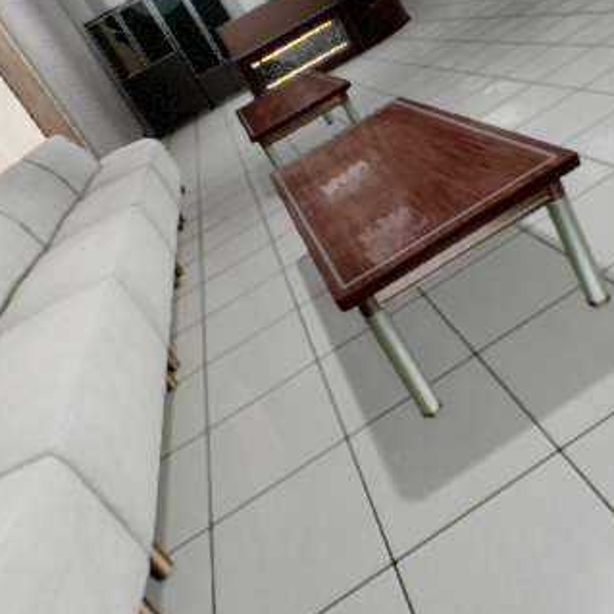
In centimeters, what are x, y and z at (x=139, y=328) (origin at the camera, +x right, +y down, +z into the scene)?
(-69, 6, 274)

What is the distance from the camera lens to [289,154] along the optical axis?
5.43m

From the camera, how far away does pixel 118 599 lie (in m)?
1.72

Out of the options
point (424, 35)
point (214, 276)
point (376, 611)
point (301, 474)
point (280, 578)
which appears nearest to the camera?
point (376, 611)

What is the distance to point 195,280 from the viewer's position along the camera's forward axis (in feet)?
13.3

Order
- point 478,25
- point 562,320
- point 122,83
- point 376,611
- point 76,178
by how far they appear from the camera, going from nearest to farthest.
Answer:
point 376,611
point 562,320
point 76,178
point 478,25
point 122,83

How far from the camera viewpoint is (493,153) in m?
1.90

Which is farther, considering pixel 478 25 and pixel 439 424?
pixel 478 25

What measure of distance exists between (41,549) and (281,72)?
23.5 feet

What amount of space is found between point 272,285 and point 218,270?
28.7 inches

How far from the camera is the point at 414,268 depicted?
168 cm

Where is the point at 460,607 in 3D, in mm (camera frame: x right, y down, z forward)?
(348, 636, 1481)

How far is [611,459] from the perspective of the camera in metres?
1.52

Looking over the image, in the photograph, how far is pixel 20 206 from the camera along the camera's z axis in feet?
13.2

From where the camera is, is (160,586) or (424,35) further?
(424,35)

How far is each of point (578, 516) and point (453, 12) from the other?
7.16m

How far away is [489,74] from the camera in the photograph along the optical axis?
4365mm

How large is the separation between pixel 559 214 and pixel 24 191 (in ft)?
12.0

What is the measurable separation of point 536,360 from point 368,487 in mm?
623

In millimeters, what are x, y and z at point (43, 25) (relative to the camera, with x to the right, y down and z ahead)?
(-3387, -3660, 7717)

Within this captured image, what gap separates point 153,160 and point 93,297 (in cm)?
286

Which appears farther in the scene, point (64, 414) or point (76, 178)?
point (76, 178)

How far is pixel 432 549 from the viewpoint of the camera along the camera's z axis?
5.34 ft
